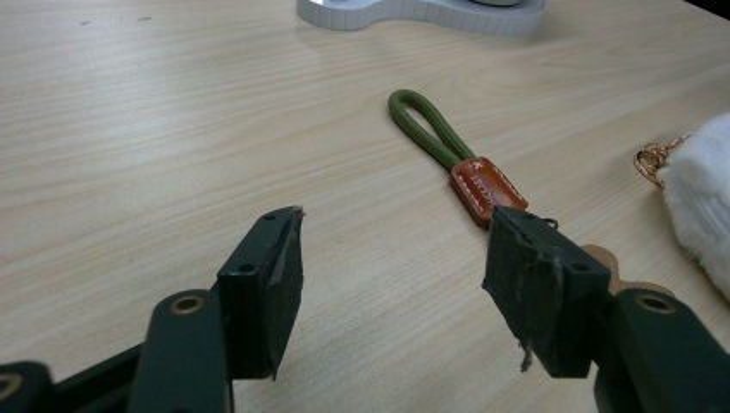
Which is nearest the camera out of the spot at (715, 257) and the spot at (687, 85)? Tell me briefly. The spot at (715, 257), by the look of it.
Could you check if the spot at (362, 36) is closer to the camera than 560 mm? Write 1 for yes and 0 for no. 1
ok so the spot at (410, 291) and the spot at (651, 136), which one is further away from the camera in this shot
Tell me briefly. Farther: the spot at (651, 136)
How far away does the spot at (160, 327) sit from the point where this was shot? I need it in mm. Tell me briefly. Roughly 60 mm.
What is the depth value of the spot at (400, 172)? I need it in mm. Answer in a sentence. Its depth is about 183 mm.
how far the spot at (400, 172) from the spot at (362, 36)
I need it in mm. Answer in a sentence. I get 138 mm.
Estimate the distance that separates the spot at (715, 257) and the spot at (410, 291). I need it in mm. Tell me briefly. approx 144 mm
